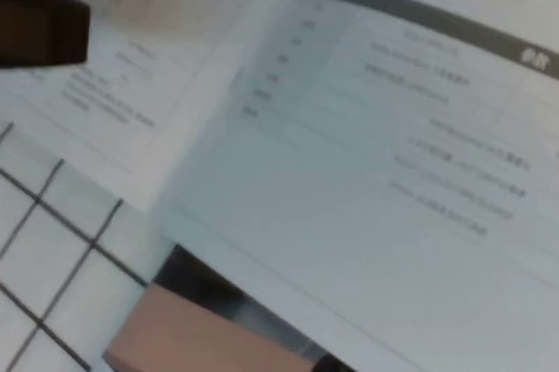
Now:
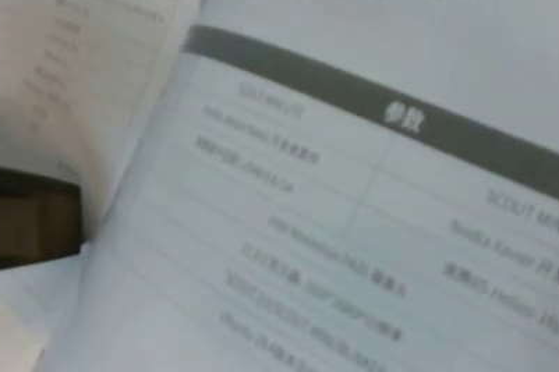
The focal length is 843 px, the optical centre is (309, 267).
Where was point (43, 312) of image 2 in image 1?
[139, 166]
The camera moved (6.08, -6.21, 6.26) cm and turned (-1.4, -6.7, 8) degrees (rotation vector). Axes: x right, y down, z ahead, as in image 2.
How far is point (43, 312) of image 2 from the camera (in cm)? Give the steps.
Same point in image 1: (139, 166)
Lens distortion: small
With the camera's turn undone = (139, 166) rotated by (1.4, 6.7, -8) degrees = (225, 165)
Disparity in x = 225 - 43 = 182 px
Pixels from centre = 225 - 309 = -84 px
Depth = (focal length * move right - pixels from centre * move ahead) / disparity = (843 * 6.08 - (-84) * 6.26) / 182 = (5125.44 - (-525.84)) / 182 = 5651.28 / 182 = 31.1 cm
